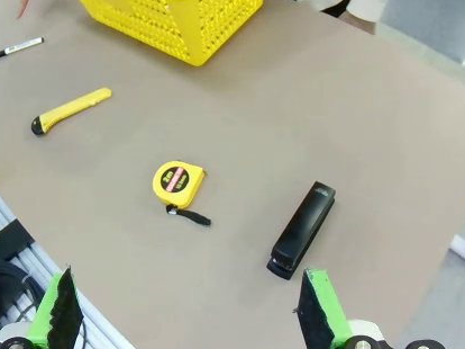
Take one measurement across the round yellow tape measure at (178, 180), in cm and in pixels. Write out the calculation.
True size ≈ 7.2 cm
Edges: (176, 162), (183, 215)
Size in pixels = √((183 - 176)² + (215 - 162)²) = 53 px
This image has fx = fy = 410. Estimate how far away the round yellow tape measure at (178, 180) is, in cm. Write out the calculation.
Depth = focal length × true size / size in pixels = 410 × 7.2 / 53 = 55.7 cm
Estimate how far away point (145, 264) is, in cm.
50.2
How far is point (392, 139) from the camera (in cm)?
51.9
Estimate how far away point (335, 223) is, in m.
0.48
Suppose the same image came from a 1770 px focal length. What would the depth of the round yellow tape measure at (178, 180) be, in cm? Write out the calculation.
Depth = focal length × true size / size in pixels = 1770 × 7.2 / 53 = 240.5 cm
